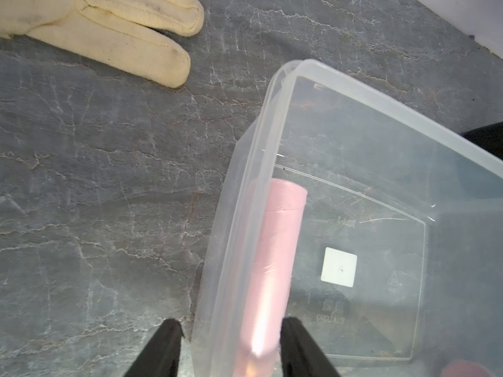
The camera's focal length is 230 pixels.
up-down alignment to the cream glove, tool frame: 117 mm up
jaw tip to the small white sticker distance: 175 mm
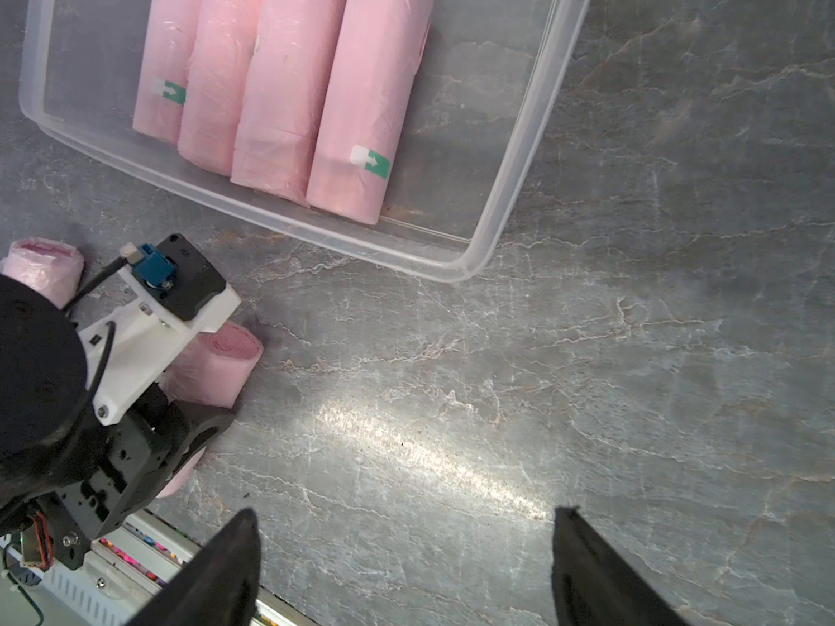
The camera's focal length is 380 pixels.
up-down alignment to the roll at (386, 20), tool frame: 131 mm up
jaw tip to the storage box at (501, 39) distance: 251 mm
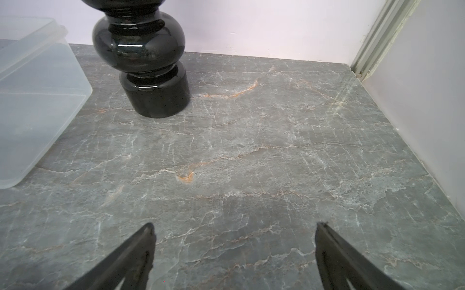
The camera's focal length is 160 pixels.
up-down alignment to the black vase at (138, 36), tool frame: 104 mm up
